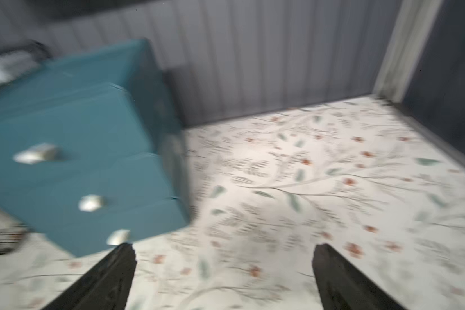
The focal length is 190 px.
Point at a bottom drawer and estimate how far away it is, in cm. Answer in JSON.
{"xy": [163, 217], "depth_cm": 27.6}
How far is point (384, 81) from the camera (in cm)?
43.6
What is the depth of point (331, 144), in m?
0.39
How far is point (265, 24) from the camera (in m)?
0.38
